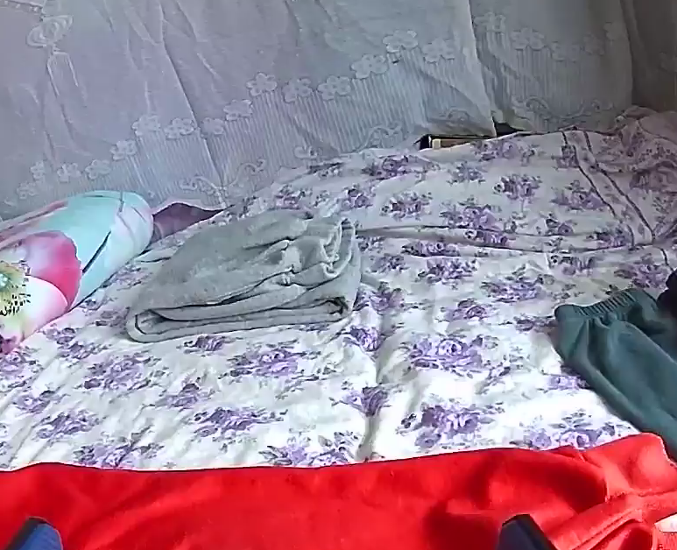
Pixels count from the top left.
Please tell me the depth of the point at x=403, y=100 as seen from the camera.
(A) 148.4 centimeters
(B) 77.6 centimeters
B
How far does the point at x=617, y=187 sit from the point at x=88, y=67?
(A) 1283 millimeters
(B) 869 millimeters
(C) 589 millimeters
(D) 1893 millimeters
B
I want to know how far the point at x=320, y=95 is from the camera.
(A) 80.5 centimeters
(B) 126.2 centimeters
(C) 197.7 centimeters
A
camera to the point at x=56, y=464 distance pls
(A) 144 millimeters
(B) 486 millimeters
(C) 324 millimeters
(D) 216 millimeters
C
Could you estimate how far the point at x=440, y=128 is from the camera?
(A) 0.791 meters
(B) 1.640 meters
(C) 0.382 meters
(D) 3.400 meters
A
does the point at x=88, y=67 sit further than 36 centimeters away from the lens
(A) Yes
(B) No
A
